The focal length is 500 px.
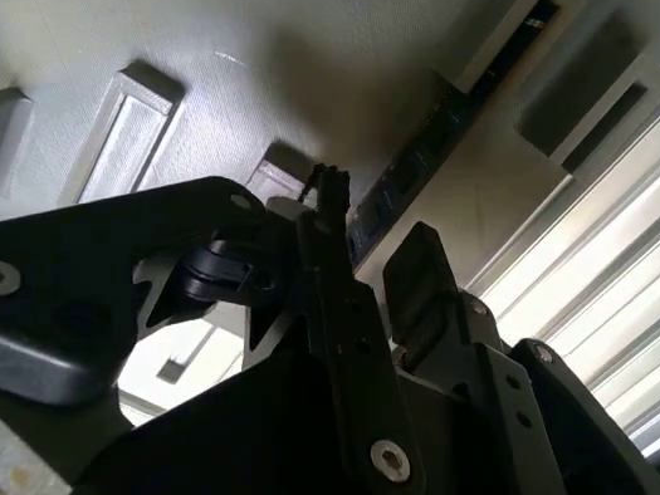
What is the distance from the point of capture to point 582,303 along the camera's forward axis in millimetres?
198

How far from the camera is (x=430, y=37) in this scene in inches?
5.64

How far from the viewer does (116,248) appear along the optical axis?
0.275 ft

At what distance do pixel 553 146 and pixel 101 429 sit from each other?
131mm

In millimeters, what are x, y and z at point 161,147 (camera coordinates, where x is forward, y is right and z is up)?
(158, -53, 32)

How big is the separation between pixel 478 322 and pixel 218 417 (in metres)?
0.064

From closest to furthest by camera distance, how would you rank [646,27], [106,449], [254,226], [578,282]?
[106,449] < [254,226] < [646,27] < [578,282]

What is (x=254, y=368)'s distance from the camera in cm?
8.0

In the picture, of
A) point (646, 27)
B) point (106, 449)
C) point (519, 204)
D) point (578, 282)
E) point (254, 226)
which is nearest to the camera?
point (106, 449)

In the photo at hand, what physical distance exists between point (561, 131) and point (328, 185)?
6.9 cm

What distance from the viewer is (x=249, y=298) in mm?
114

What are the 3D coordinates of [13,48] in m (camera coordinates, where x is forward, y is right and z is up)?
(0.145, -0.091, 0.057)

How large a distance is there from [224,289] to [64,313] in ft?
0.141

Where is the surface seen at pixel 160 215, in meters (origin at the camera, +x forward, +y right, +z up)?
(0.094, -0.032, 0.006)

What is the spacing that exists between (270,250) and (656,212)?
0.151 meters

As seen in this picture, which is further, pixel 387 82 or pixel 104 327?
pixel 387 82

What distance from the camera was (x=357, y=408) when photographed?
69 millimetres

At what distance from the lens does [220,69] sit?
0.147 m

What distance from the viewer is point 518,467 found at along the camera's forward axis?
6.9 centimetres

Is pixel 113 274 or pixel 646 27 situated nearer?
pixel 113 274

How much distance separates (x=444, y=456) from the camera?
7.4 centimetres

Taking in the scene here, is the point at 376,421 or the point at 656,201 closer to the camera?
the point at 376,421
